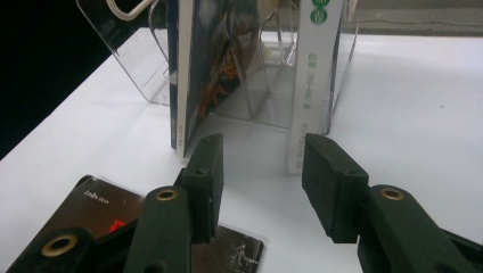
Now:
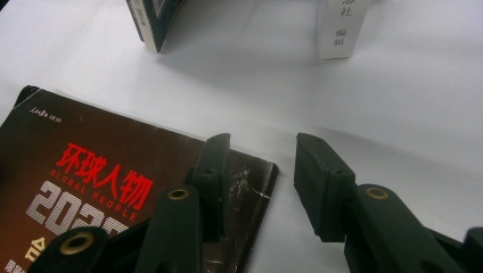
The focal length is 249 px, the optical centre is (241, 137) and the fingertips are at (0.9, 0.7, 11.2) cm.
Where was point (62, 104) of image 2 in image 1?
[109, 189]
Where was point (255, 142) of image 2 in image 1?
[249, 225]
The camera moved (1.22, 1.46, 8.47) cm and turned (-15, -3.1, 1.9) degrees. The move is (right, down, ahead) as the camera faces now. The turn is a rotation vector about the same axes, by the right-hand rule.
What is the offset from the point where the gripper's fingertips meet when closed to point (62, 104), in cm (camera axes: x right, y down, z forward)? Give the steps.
Match in image 1: (109, 189)
Lens distortion: small
Corrected for the turn = (109, 189) rotated by (15, 3.1, -1.9) degrees = (129, 126)
Disparity in x = 129 − 62 = 67 px
Pixels from centre = 129 − 241 = -112 px
Depth = (focal length × move right − pixels from centre × move ahead) / disparity = (249 × 1.22 − (-112) × 8.47) / 67 = (303.78 − (-948.64)) / 67 = 1252.42 / 67 = 18.7 cm
Right of the camera ≈ -13.6 cm
Down from the camera ≈ -2.5 cm
Offset = (right, down, depth) − fingertips = (-13.6, -2.5, 18.7) − (0.9, 0.7, 11.2) = (-14.5, -3.2, 7.5) cm
Between the fingers? no
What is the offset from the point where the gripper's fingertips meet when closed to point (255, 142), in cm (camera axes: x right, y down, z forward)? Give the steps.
Match in image 1: (249, 225)
Lens distortion: small, but there's too little parallax to triangulate reliably
Depth ≈ 13.0 cm
Right of the camera = (x − centre x) × depth / focal length = (255 − 241) × 13.0 / 249 = 0.7 cm
Down from the camera = (y − centre y) × depth / focal length = (142 − 137) × 13.0 / 249 = 0.3 cm
Offset = (right, down, depth) − fingertips = (0.7, 0.3, 13.0) − (0.9, 0.7, 11.2) = (-0.2, -0.4, 1.8) cm
Between the fingers? no
